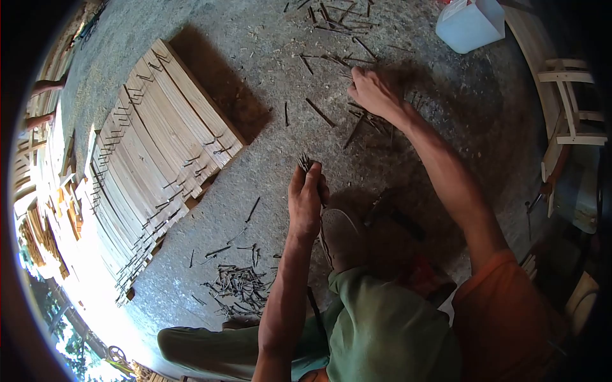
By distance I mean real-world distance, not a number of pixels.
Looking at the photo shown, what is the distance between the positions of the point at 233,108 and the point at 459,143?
0.589 metres

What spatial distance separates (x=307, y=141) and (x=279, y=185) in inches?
4.67

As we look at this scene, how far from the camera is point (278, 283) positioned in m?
0.296

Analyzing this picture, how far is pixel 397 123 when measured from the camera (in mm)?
303

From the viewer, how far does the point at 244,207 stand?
1.501ft

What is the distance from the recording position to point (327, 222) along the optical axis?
42.5 centimetres

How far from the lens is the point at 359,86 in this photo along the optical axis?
1.049ft

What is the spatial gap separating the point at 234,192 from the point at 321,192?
232 mm

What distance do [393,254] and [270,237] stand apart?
32.2 centimetres

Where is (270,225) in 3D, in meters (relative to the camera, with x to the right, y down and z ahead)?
(-0.110, 0.084, 0.471)

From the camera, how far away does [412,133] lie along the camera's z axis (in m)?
0.289

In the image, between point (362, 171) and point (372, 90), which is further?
point (362, 171)

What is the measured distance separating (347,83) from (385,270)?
472 millimetres

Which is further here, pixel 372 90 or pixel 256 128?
pixel 256 128

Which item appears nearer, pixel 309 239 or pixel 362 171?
pixel 309 239

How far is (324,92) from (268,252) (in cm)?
41.9

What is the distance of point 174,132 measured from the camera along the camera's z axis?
13.85 inches

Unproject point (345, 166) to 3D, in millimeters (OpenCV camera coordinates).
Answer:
(69, -56, 434)

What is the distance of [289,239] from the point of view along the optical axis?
0.305 m

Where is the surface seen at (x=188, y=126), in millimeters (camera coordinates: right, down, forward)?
(-279, -144, 350)

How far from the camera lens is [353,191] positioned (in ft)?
1.478
